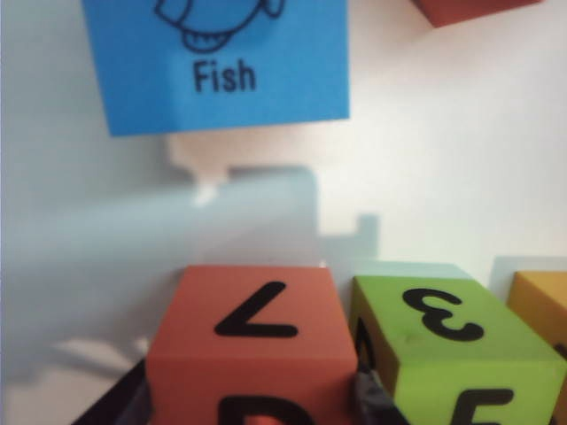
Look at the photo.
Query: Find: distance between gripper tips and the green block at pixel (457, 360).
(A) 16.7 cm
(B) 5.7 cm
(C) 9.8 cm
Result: (B)
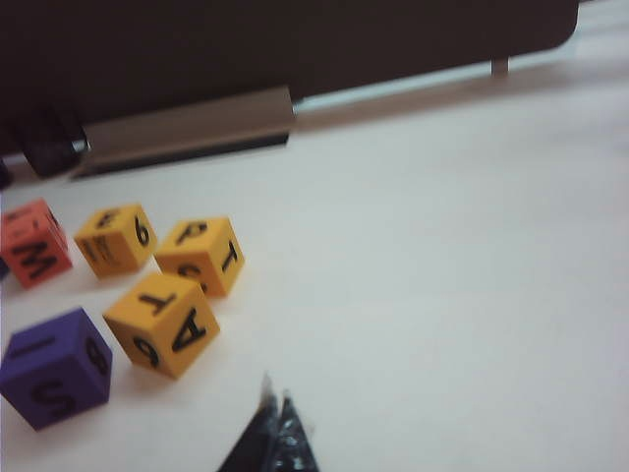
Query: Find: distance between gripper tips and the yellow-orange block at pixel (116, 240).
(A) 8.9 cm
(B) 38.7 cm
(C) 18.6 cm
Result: (B)
